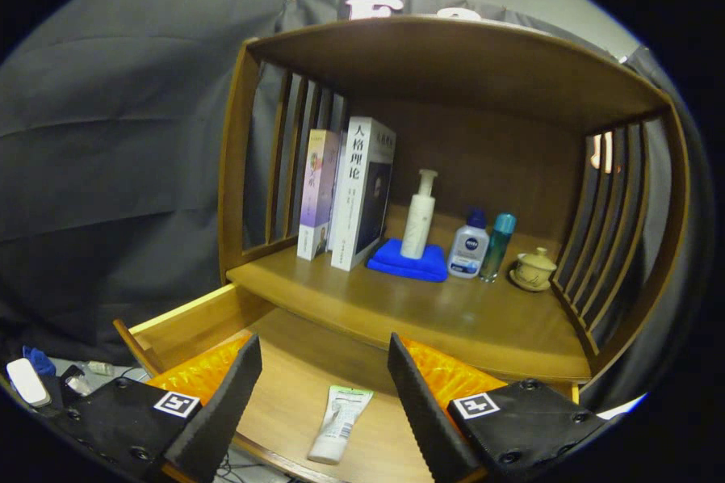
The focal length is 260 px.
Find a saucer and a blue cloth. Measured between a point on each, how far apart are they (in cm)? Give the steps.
Saucer: pixel (517, 282), depth: about 39.0 cm
Blue cloth: pixel (425, 267), depth: about 40.7 cm
Gap in the image plane: about 19.1 cm
Depth gap = 40.7 - 39.0 = 1.7 cm
Straight-line distance = sqrt(gap in the image plane^2 + depth gap^2) = sqrt(19.1^2 + 1.7^2) = 19.2 cm
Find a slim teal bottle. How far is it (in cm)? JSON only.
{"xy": [504, 221], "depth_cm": 38.0}
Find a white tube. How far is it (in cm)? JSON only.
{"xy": [349, 399], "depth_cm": 27.5}
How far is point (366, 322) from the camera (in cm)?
28.6
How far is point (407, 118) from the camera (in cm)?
51.7
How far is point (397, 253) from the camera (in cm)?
46.1
